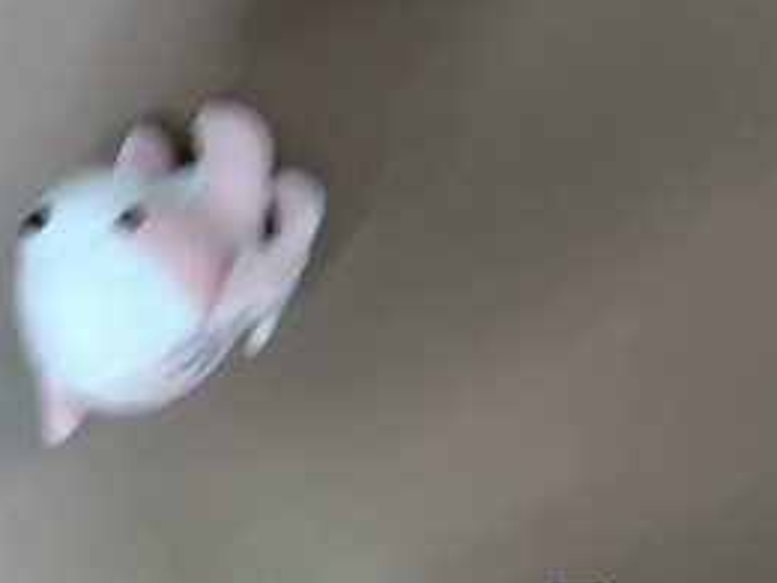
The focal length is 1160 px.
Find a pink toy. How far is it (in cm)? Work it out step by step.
Pixel: (150, 261)
Edges: (101, 172), (213, 366)
Apparent span = √((213 − 101)² + (366 − 172)²) = 224 px
Actual span ≈ 10.3 cm
Depth = focal length × actual span / apparent span = 1160 × 10.3 / 224 = 53.3 cm
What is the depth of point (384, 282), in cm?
67.0
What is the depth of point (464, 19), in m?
0.56
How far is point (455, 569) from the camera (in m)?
0.81
